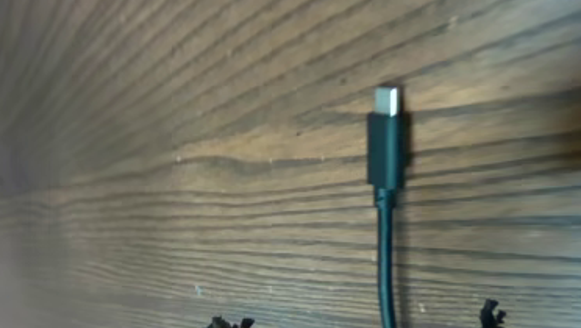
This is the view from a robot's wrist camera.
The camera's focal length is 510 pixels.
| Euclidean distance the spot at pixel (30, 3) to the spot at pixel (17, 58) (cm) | 4.3 |
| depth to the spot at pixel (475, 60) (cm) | 11.6 |
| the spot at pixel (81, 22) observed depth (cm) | 23.2 |
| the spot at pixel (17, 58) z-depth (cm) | 29.0 |
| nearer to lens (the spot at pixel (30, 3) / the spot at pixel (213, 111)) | spot at pixel (213, 111) |
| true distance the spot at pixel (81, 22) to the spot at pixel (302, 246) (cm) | 13.8 |
